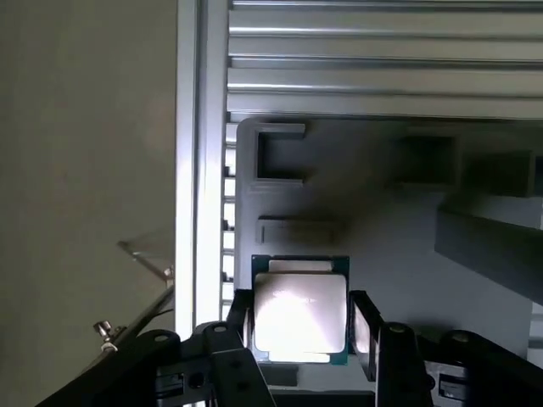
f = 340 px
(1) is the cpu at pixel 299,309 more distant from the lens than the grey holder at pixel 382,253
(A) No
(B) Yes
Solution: (A) No
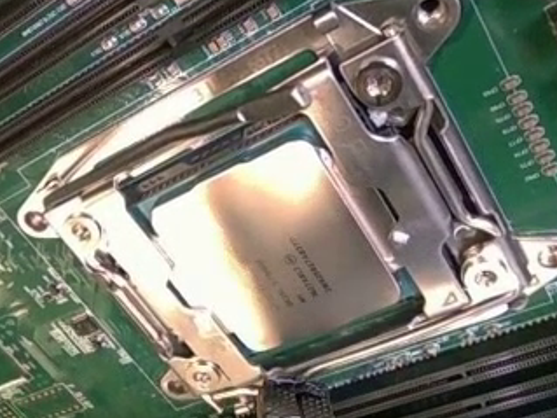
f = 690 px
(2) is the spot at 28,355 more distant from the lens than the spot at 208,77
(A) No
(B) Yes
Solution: (B) Yes
